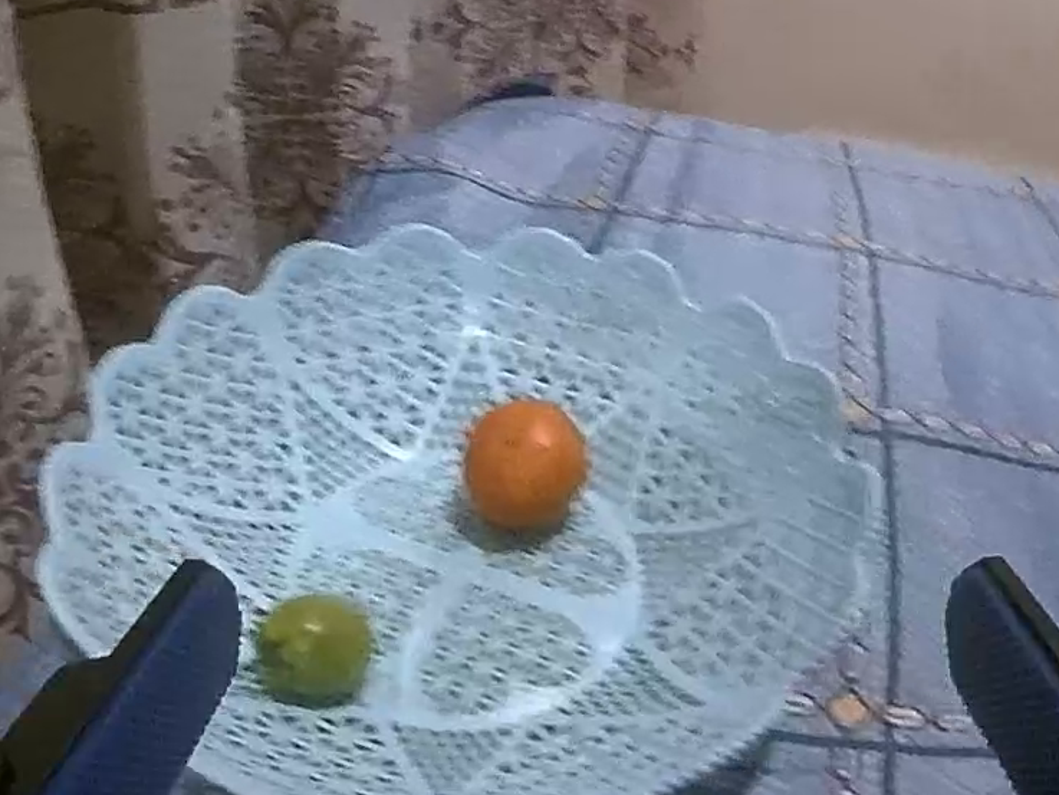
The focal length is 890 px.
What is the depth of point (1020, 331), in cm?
37.8
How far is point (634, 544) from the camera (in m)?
0.27
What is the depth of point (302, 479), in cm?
27.3
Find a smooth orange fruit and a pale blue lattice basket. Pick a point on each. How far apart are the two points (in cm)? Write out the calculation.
Smooth orange fruit: pixel (526, 455), depth ≈ 25.7 cm
Pale blue lattice basket: pixel (288, 427), depth ≈ 28.0 cm
Difference across the image ≈ 8.1 cm
Depth difference = 28.0 − 25.7 = 2.3 cm
Total distance = √(difference across the image² + depth difference²) = √(8.1² + 2.3²) = 8.4 cm
